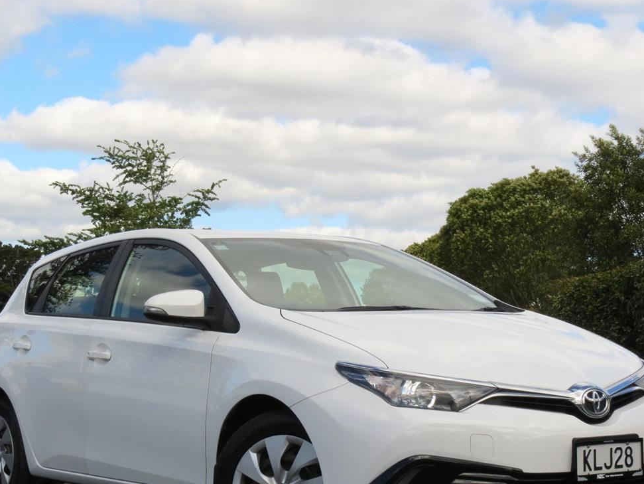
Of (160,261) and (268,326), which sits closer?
(268,326)

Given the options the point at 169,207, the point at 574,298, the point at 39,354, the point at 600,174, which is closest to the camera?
the point at 39,354

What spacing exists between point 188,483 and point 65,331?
163 cm

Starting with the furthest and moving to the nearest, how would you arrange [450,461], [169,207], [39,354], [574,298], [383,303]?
[169,207] → [574,298] → [39,354] → [383,303] → [450,461]

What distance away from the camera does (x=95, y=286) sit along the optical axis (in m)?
6.89

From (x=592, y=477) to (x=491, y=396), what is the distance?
0.59m

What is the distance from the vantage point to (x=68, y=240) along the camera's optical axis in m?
32.3

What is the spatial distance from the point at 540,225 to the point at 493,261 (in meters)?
2.85

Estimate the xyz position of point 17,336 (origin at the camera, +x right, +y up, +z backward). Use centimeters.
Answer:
(-199, -62, -738)

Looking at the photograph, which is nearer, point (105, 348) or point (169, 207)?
point (105, 348)

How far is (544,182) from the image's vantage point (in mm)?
54291

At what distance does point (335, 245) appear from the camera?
21.8ft

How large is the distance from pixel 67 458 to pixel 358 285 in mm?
2007

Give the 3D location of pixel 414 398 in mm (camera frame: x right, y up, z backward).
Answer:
(385, -647, -4666)

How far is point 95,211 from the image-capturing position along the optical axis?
31878mm

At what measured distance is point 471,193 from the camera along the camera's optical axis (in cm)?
5573

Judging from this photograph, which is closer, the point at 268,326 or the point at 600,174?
the point at 268,326

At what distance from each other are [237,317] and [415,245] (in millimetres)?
66629

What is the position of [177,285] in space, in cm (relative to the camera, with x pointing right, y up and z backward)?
(-79, -24, -616)

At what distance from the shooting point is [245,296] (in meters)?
5.64

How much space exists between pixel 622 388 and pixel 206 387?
197cm

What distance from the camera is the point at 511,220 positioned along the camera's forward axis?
53.1 metres

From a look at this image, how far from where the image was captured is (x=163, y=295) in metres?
5.62
